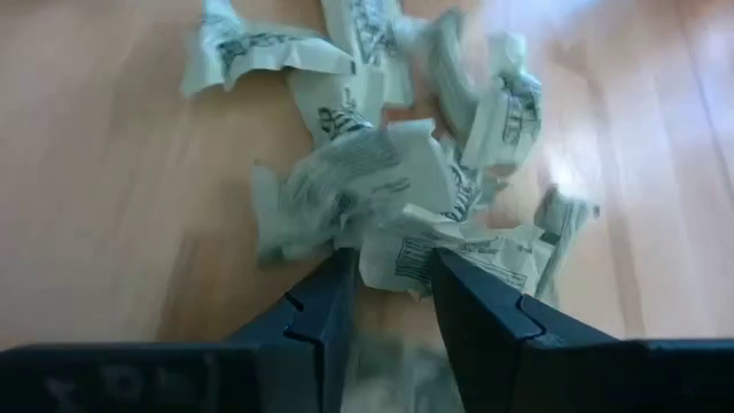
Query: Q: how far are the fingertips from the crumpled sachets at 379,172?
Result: It measures 3 centimeters.
